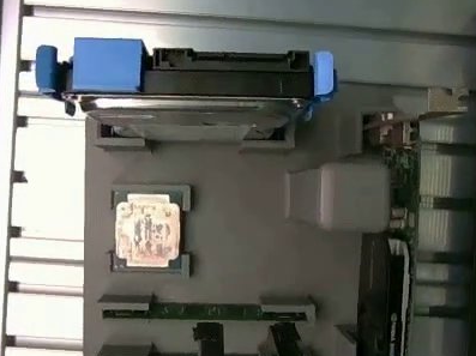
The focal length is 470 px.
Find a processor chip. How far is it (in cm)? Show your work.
Position in the image: (148, 221)
Endpoints: (148, 194), (148, 267)
Size in the image = 267 − 194 = 73 px
True size ≈ 5.0 cm
Distance from the camera = focal length × true size / size in the image = 470 × 5.0 / 73 = 32.2 cm
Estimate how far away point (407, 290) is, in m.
0.261
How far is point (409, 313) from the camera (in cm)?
26.1
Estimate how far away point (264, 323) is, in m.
0.332
